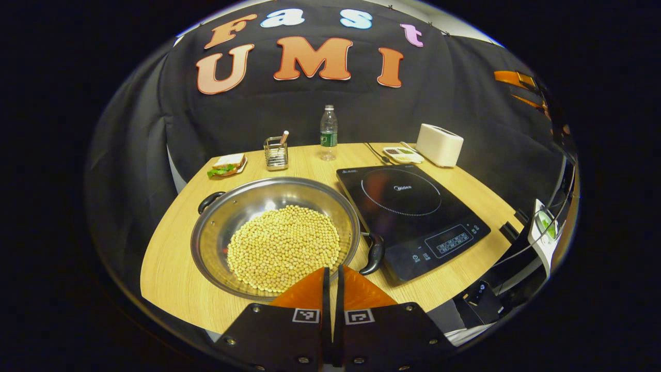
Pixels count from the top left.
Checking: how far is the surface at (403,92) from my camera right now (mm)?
596 mm.
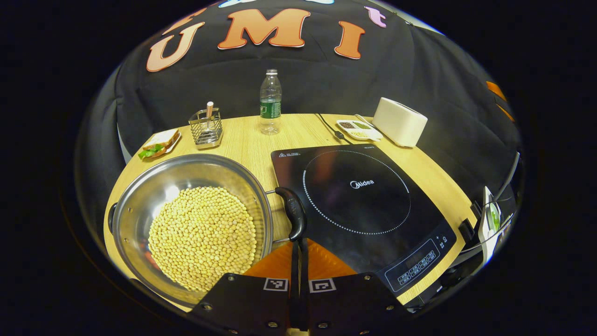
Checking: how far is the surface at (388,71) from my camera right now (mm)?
424 mm.
